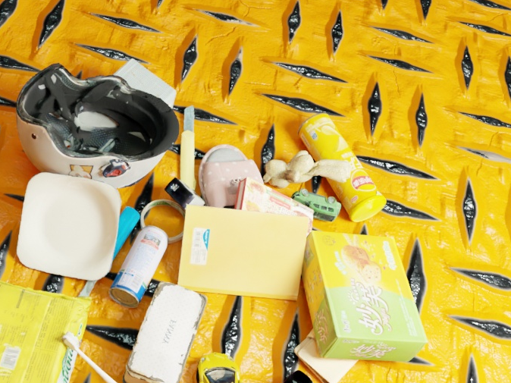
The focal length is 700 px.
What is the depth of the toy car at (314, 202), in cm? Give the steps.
Endpoints: (292, 196), (341, 208)
Real size ≈ 9.2 cm
Size in pixels = √((341 − 292)² + (208 − 196)²) = 50 px
Distance from the camera = focal length × real size ÷ size in pixels = 700 × 9.2 ÷ 50 = 128.8 cm
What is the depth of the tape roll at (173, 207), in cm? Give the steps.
Endpoints: (140, 215), (184, 215)
Real size ≈ 7.7 cm
Size in pixels = 184 − 140 = 44 px
Distance from the camera = focal length × real size ÷ size in pixels = 700 × 7.7 ÷ 44 = 122.5 cm
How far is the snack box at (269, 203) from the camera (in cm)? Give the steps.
Endpoints: (238, 192), (313, 214)
Real size ≈ 13.6 cm
Size in pixels = √((313 − 238)² + (214 − 192)²) = 78 px
Distance from the camera = focal length × real size ÷ size in pixels = 700 × 13.6 ÷ 78 = 122.1 cm
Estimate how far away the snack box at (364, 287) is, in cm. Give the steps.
Endpoints: (364, 235), (364, 359)
Real size ≈ 20.4 cm
Size in pixels = 359 − 235 = 124 px
Distance from the camera = focal length × real size ÷ size in pixels = 700 × 20.4 ÷ 124 = 115.2 cm
